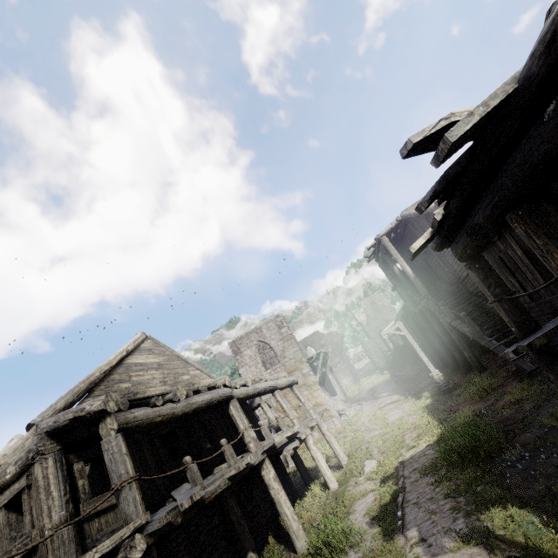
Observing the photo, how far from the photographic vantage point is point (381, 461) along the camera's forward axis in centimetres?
1067

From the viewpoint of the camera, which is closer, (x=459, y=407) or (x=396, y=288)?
(x=459, y=407)

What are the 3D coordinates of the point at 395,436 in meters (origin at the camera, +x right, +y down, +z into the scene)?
(5.38, 7.27, 12.89)

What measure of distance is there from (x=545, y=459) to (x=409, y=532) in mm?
3335

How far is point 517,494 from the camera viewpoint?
5.41 meters

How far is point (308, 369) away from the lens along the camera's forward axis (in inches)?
989

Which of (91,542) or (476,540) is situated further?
(91,542)

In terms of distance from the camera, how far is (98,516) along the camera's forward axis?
21.7ft

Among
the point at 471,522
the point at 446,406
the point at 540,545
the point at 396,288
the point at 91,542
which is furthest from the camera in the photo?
the point at 396,288

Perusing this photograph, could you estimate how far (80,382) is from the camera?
28.4ft

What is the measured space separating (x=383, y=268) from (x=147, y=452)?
74.6ft

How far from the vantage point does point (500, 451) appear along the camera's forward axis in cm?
714

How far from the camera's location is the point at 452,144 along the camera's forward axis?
2785mm

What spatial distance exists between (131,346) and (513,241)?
13263 millimetres

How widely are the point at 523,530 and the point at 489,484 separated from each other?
185 cm

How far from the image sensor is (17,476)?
6.76 m

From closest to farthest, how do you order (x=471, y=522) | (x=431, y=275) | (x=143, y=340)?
(x=471, y=522), (x=143, y=340), (x=431, y=275)

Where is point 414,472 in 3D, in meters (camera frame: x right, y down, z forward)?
(4.13, 5.90, 8.49)

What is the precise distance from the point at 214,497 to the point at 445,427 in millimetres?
8752

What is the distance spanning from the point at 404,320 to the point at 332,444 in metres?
16.4

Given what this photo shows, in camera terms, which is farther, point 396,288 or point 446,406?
point 396,288

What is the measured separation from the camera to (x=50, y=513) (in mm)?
5852

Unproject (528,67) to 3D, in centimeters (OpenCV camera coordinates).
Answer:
(227, -192, 253)
